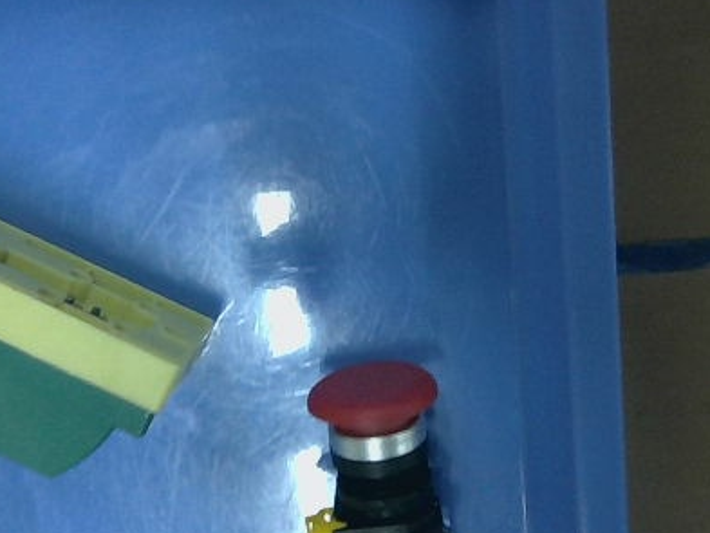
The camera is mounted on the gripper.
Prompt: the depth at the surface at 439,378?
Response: 272 millimeters

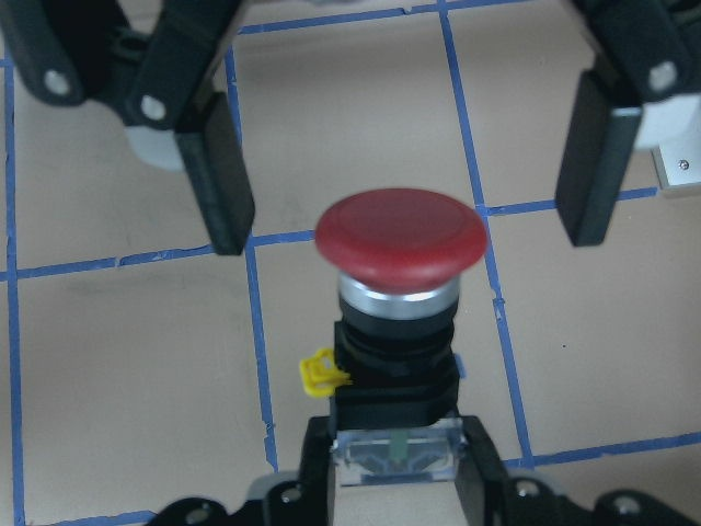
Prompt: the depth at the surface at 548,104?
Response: 536 millimeters

